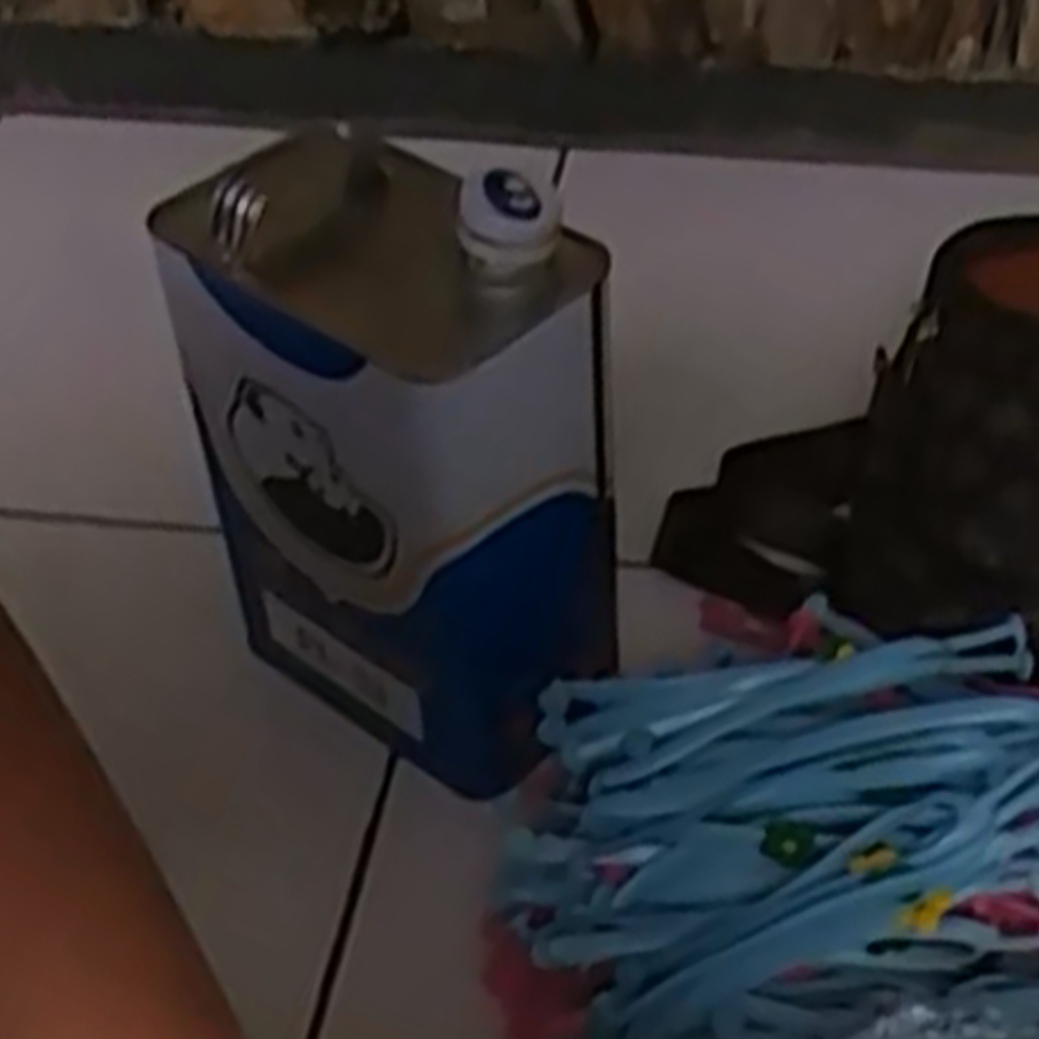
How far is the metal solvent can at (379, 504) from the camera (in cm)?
72.6
